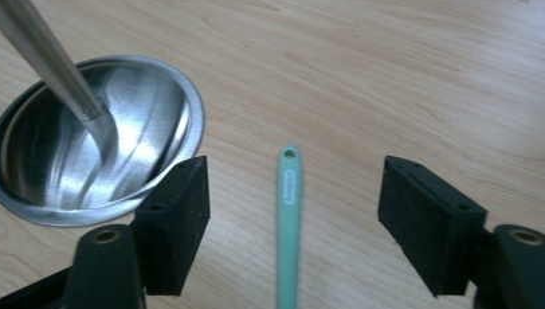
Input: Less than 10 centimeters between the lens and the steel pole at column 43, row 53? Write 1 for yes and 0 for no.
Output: 0
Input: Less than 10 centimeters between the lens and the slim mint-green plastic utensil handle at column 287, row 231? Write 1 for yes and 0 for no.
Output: 0
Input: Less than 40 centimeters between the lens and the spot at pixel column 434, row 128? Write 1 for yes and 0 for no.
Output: 1
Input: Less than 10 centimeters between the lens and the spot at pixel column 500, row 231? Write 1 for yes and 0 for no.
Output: 1
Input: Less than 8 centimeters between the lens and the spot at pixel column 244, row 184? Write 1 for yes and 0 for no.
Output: 0
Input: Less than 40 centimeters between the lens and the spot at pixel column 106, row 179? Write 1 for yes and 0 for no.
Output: 1
